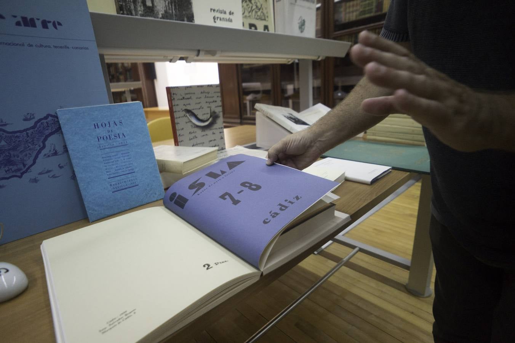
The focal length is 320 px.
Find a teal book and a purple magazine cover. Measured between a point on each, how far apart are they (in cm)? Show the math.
Teal book: pixel (112, 157), depth ≈ 63.4 cm
Purple magazine cover: pixel (244, 202), depth ≈ 51.6 cm
Difference across the image ≈ 27.6 cm
Depth difference = 63.4 − 51.6 = 11.8 cm
Distance = √(difference across the image² + depth difference²) = √(27.6² + 11.8²) = 30.0 cm
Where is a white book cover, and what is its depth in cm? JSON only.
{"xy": [352, 169], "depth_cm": 79.1}
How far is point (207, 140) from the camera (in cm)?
97.9
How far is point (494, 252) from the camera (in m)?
0.58
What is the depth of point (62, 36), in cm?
58.3
